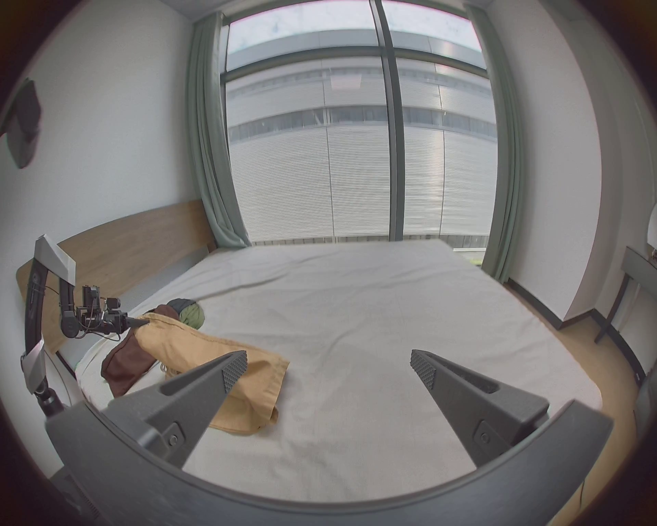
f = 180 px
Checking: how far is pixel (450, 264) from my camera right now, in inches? approx. 35.4 inches
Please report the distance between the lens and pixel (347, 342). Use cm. approx. 49.3 centimeters
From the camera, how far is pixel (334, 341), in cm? approx. 50.2 centimeters
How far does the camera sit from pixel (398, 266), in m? approx. 0.919 meters
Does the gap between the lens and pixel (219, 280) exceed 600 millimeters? yes
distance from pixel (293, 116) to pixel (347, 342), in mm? approx. 1566 millimeters
